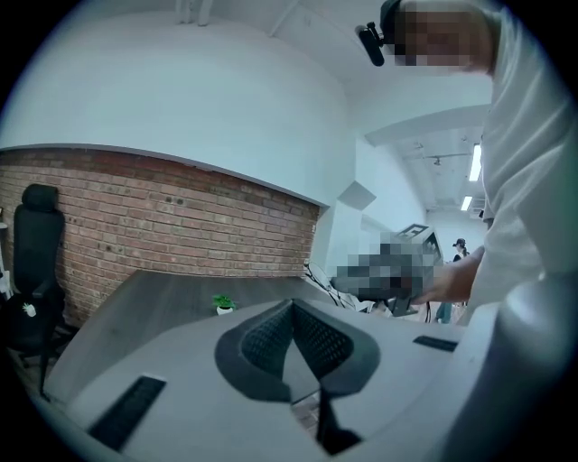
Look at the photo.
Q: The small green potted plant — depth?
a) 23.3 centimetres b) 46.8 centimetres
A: b)
